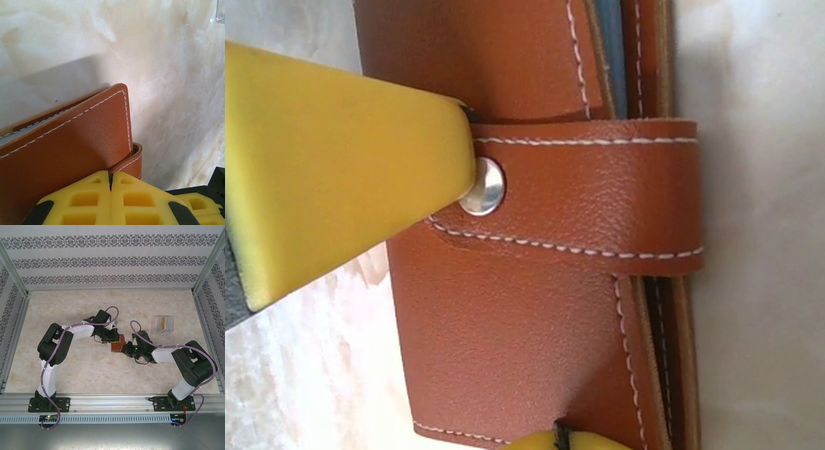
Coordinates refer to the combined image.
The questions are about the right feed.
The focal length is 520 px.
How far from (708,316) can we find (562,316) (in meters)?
0.024

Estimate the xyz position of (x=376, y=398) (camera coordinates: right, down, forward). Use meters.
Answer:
(-0.053, 0.062, 0.185)

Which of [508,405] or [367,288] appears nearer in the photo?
[508,405]

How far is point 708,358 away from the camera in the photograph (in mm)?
81

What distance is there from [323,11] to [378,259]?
0.086m

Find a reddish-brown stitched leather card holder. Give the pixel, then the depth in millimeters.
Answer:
[538,325], 91 millimeters

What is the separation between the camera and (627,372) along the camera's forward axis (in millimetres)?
80

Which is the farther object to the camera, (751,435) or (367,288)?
(367,288)

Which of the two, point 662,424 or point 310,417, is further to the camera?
point 310,417

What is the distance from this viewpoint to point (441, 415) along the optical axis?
4.63 inches

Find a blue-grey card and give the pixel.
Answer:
(604,8)

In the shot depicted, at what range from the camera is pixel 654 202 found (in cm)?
7.1

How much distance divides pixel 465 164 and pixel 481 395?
49 millimetres

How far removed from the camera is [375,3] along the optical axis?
0.111 m

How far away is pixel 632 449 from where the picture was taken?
8.1cm

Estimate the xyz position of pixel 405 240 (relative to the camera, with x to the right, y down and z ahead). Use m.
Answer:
(-0.026, 0.004, 0.115)

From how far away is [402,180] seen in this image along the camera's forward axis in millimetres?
80

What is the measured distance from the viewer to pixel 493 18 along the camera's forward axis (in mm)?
88

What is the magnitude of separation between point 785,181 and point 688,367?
0.107 feet
